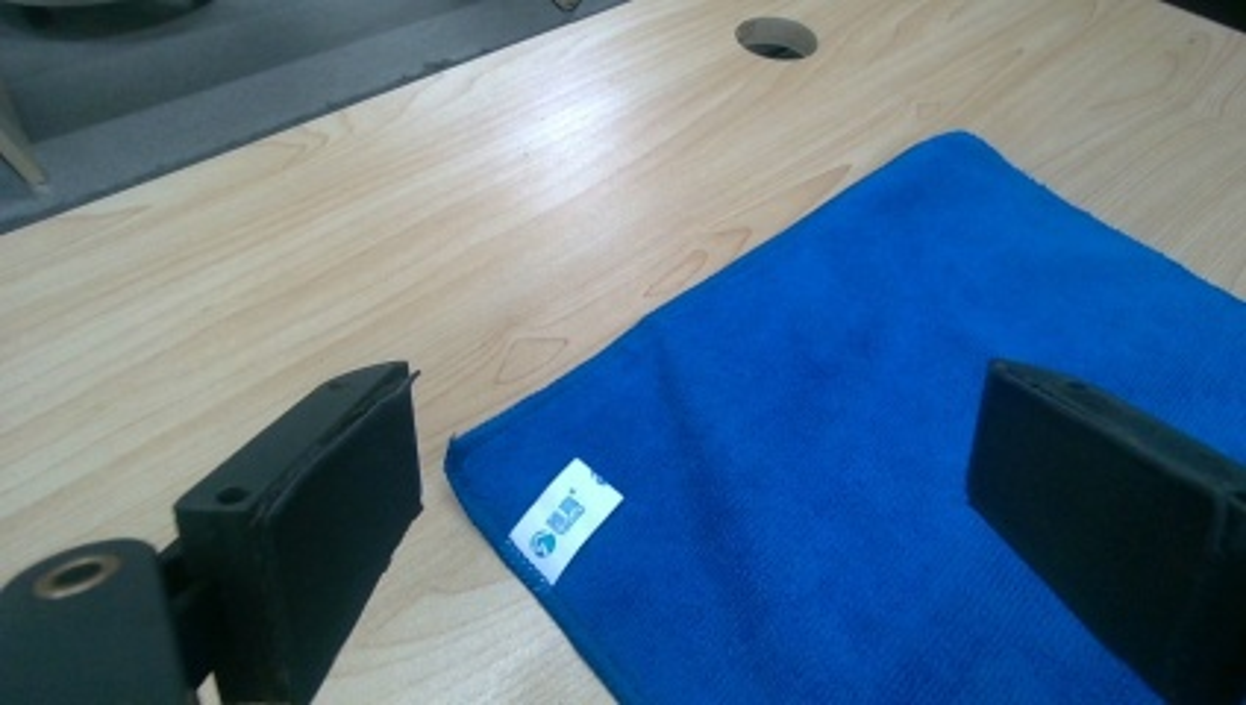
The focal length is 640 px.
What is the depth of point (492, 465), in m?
0.21
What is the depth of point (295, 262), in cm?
26.0
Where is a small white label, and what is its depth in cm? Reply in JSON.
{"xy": [574, 506], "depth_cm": 20.2}
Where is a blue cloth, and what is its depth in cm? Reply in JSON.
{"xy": [794, 574], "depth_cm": 19.2}
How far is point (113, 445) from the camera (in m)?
0.21
